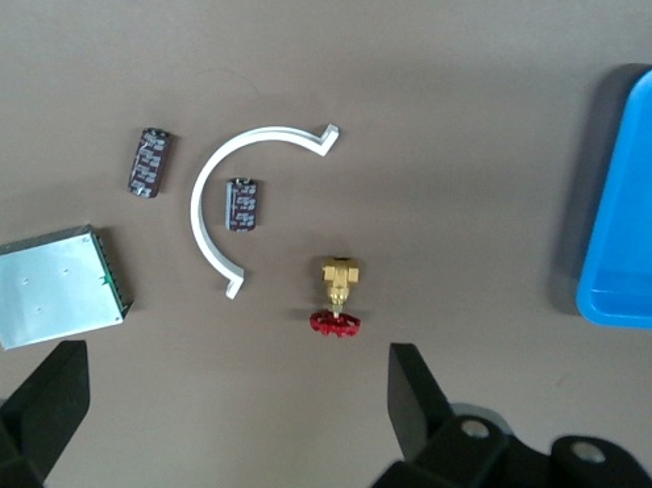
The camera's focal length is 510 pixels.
- In the wrist camera image, what side-to-side and up-down translation aligns the tool tip with the curved clip?
[A] right 0.010 metres, down 0.076 metres
[B] right 0.010 metres, up 0.076 metres
- B
- Along the tool's pointing axis, how far past the tip is the curved clip?
[A] 0.126 metres
[B] 0.492 metres
[C] 0.313 metres
[D] 0.199 metres
- C
